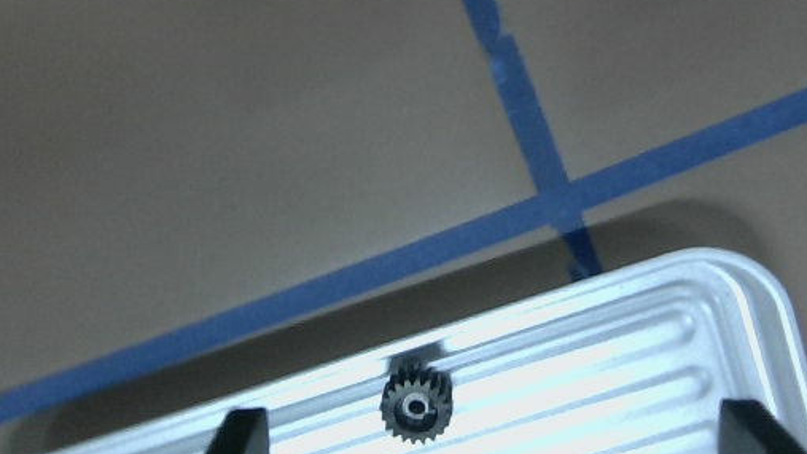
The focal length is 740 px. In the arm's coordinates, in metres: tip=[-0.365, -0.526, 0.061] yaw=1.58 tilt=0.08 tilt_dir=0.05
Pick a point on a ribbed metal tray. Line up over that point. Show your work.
Ribbed metal tray: at (592, 384)
Spot straight below the gripper: (472, 301)
Error right in the picture ~ 0.037 m
Error up in the picture ~ -0.028 m
Picture right, in the arm's axes = (cos(yaw), sin(yaw)) = (cos(1.58), sin(1.58)) = (-0.009, 1.000)
Picture up, in the arm's axes = (-sin(yaw), cos(yaw)) = (-1.000, -0.009)
Move = error right * picture right + error up * picture up = 0.037 * (-0.009, 1.000) + (-0.028) * (-1.000, -0.009) = (0.028, 0.037) m
Target = tip + move = (-0.365, -0.526) + (0.028, 0.037) = (-0.337, -0.489) m
Distance to move = sqrt(0.028**2 + 0.037**2) = 0.046 m
Lined up already (within 0.02 m)? 0.046 >= 0.02, so no
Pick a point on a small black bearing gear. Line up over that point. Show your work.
Small black bearing gear: at (419, 392)
Spot straight below the gripper: (472, 301)
Error right in the picture ~ -0.017 m
Error up in the picture ~ -0.024 m
Picture right, in the arm's axes = (cos(yaw), sin(yaw)) = (cos(1.58), sin(1.58)) = (-0.009, 1.000)
Picture up, in the arm's axes = (-sin(yaw), cos(yaw)) = (-1.000, -0.009)
Move = error right * picture right + error up * picture up = -0.017 * (-0.009, 1.000) + (-0.024) * (-1.000, -0.009) = (0.024, -0.017) m
Target = tip + move = (-0.365, -0.526) + (0.024, -0.017) = (-0.341, -0.543) m
Distance to move = sqrt(0.024**2 + (-0.017)**2) = 0.029 m
Lined up already (within 0.02 m)? 0.029 >= 0.02, so no
